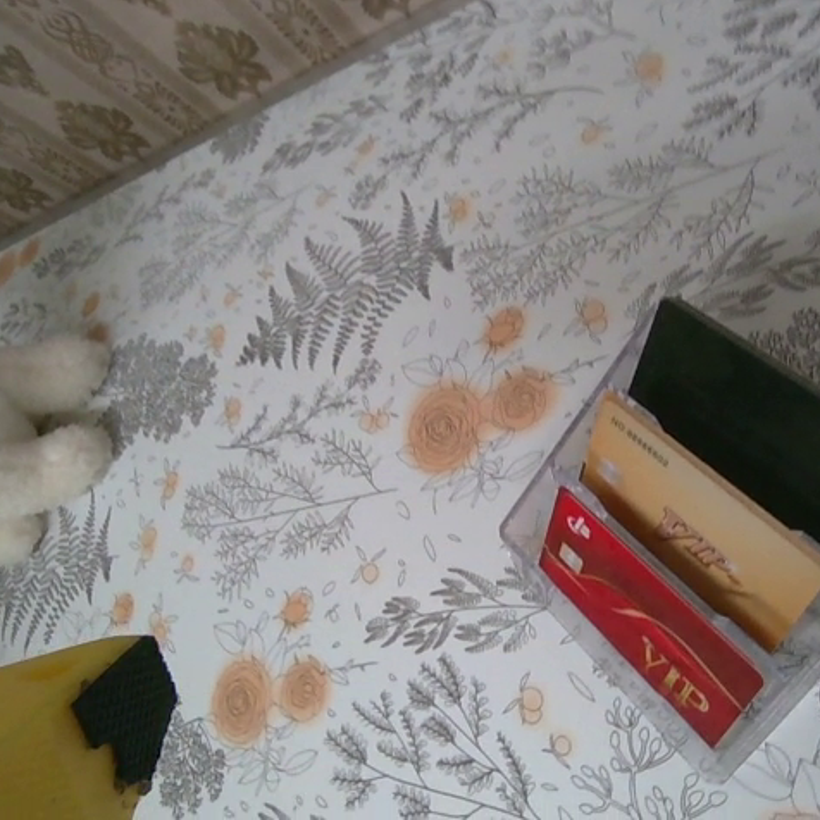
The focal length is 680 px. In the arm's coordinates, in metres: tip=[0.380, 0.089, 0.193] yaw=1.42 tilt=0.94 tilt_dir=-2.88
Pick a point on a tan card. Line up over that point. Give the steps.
Tan card: pixel (710, 545)
Where the gripper would land: (712, 670)
Error right in the picture ≈ 0.006 m
Error up in the picture ≈ 0.036 m
Picture right, in the arm's axes = (cos(yaw), sin(yaw)) = (cos(1.42), sin(1.42)) = (0.150, 0.989)
Picture up, in the arm's axes = (-sin(yaw), cos(yaw)) = (-0.989, 0.150)
Move = error right * picture right + error up * picture up = 0.006 * (0.150, 0.989) + 0.036 * (-0.989, 0.150) = (-0.035, 0.011) m
Target = tip + move = (0.380, 0.089) + (-0.035, 0.011) = (0.345, 0.100) m
Length of the move = sqrt((-0.035)^2 + 0.011^2) = 0.037 m
Lined up to begin with (within 0.02 m)? 0.037 >= 0.02, so no
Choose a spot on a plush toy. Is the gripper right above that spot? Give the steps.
Plush toy: pixel (6, 459)
Where the gripper would land: (712, 670)
Error right in the picture ≈ -0.400 m
Error up in the picture ≈ 0.128 m
Picture right, in the arm's axes = (cos(yaw), sin(yaw)) = (cos(1.42), sin(1.42)) = (0.150, 0.989)
Picture up, in the arm's axes = (-sin(yaw), cos(yaw)) = (-0.989, 0.150)
Move = error right * picture right + error up * picture up = -0.400 * (0.150, 0.989) + 0.128 * (-0.989, 0.150) = (-0.187, -0.376) m
Target = tip + move = (0.380, 0.089) + (-0.187, -0.376) = (0.193, -0.287) m
Length of the move = sqrt((-0.187)^2 + (-0.376)^2) = 0.420 m
Lined up (within 0.02 m)? 0.420 >= 0.02, so no
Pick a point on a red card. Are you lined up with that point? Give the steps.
Red card: pixel (641, 639)
Where the gripper would land: (712, 670)
Error right in the picture ≈ -0.025 m
Error up in the picture ≈ 0.010 m
Picture right, in the arm's axes = (cos(yaw), sin(yaw)) = (cos(1.42), sin(1.42)) = (0.150, 0.989)
Picture up, in the arm's axes = (-sin(yaw), cos(yaw)) = (-0.989, 0.150)
Move = error right * picture right + error up * picture up = -0.025 * (0.150, 0.989) + 0.010 * (-0.989, 0.150) = (-0.014, -0.023) m
Target = tip + move = (0.380, 0.089) + (-0.014, -0.023) = (0.366, 0.066) m
Length of the move = sqrt((-0.014)^2 + (-0.023)^2) = 0.027 m
Lined up (within 0.02 m)? 0.027 >= 0.02, so no
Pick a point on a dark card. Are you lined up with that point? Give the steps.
Dark card: pixel (781, 445)
Where the gripper would land: (712, 670)
Error right in the picture ≈ 0.032 m
Error up in the picture ≈ 0.061 m
Picture right, in the arm's axes = (cos(yaw), sin(yaw)) = (cos(1.42), sin(1.42)) = (0.150, 0.989)
Picture up, in the arm's axes = (-sin(yaw), cos(yaw)) = (-0.989, 0.150)
Move = error right * picture right + error up * picture up = 0.032 * (0.150, 0.989) + 0.061 * (-0.989, 0.150) = (-0.056, 0.041) m
Target = tip + move = (0.380, 0.089) + (-0.056, 0.041) = (0.324, 0.130) m
Length of the move = sqrt((-0.056)^2 + 0.041^2) = 0.069 m
Lined up (within 0.02 m)? 0.069 >= 0.02, so no
